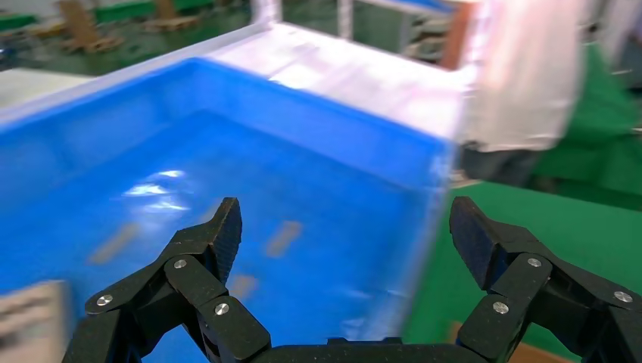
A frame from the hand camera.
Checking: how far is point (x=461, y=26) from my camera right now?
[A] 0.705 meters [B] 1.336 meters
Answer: [A]
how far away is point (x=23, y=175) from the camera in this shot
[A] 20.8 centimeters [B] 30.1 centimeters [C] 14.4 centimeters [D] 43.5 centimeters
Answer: [B]
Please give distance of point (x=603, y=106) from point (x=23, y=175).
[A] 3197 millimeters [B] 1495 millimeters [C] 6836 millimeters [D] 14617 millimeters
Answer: [B]
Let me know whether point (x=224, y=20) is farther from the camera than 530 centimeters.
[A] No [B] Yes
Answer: [A]
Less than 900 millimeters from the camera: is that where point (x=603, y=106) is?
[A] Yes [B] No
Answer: [B]
